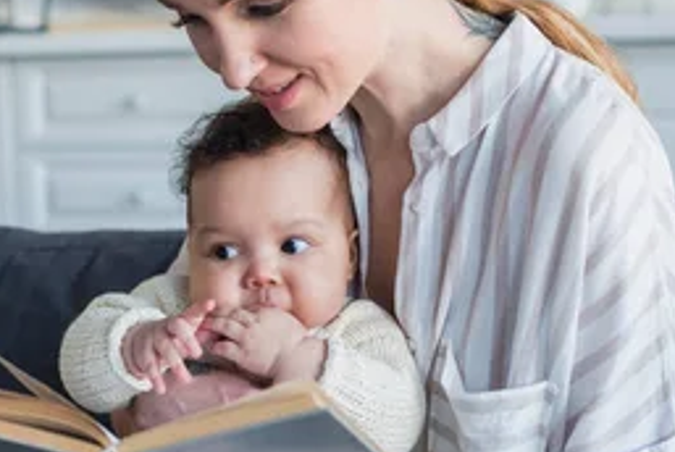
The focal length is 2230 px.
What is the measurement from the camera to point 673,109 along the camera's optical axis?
13.0ft

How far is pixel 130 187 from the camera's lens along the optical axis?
4450 mm

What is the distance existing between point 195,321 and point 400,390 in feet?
0.57

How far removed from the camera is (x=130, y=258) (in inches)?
89.3

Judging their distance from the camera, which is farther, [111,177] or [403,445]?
[111,177]

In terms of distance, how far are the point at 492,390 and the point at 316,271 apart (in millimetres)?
202

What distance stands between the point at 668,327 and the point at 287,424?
0.34 metres

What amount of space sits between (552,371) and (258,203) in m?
0.31

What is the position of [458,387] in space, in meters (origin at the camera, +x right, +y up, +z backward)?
(0.09, -0.12, -1.64)

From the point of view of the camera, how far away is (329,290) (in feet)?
5.78

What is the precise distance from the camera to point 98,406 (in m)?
1.76

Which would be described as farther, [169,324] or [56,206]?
[56,206]

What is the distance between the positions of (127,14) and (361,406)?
3188 millimetres

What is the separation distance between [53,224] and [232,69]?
9.83ft

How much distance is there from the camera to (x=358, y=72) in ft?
5.34

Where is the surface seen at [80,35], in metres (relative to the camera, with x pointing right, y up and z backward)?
(-0.51, 0.38, -4.39)

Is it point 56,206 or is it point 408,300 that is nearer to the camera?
point 408,300

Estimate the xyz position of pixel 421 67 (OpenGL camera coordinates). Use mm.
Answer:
(64, 121, -1707)

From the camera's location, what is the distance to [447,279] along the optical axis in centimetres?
166

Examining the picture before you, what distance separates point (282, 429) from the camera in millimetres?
1375

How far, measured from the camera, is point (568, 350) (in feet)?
5.15
